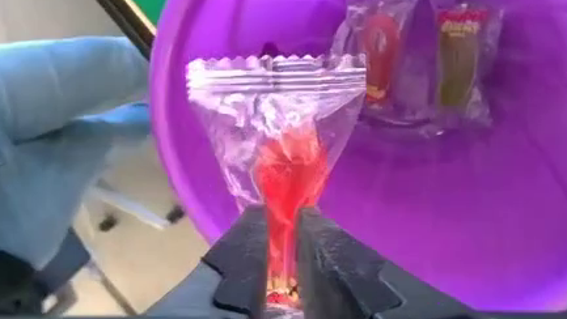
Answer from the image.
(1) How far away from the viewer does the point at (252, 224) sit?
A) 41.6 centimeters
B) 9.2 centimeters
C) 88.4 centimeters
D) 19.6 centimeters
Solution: B)
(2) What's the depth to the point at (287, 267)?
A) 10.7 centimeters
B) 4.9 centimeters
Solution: A)
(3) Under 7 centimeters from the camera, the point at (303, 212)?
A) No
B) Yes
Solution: A)
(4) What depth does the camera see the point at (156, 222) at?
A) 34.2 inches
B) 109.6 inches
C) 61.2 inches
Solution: C)
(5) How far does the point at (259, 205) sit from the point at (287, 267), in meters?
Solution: 0.017 meters
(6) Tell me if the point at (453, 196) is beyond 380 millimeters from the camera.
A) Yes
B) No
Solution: B)
